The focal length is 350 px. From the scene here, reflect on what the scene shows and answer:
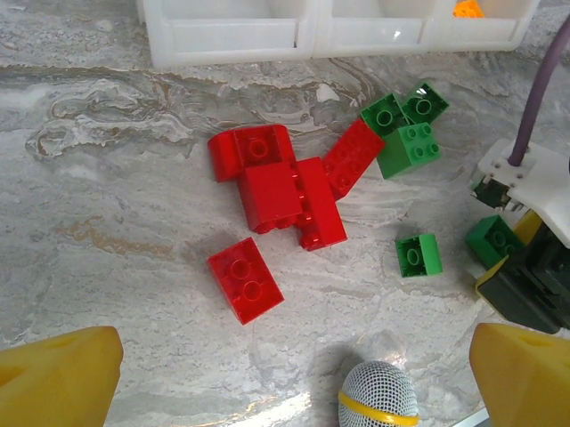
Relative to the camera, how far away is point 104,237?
8.88 inches

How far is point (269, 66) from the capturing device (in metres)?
0.293

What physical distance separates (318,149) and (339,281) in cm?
10.9

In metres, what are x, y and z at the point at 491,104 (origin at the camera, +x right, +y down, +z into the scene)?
(0.217, -0.118, 0.372)

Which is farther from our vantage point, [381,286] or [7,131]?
[381,286]

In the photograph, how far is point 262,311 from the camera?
223 mm

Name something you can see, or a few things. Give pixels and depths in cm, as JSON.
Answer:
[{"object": "green legos", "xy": [405, 133], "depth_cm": 27.3}, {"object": "red legos", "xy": [285, 190], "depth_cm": 23.9}]

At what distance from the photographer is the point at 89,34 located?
0.251 metres

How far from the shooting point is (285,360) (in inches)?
9.65

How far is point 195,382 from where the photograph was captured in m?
0.224

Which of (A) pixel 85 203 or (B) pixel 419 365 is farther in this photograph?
(B) pixel 419 365

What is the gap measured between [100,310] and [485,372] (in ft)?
0.695

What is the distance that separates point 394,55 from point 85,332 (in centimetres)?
31.8

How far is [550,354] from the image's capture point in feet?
0.231

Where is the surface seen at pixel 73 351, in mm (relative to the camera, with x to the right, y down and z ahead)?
(-47, 30, 76)

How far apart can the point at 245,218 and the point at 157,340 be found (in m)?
0.100

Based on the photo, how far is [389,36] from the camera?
0.961 ft

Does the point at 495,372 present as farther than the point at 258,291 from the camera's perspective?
No
